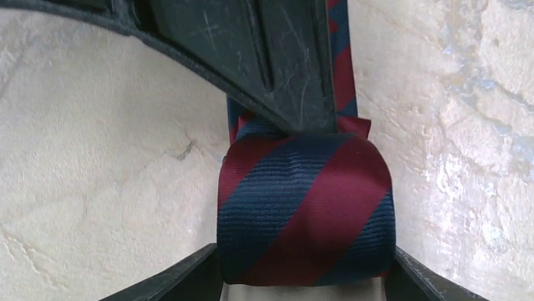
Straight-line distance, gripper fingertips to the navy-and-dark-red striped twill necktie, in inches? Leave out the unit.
1.4

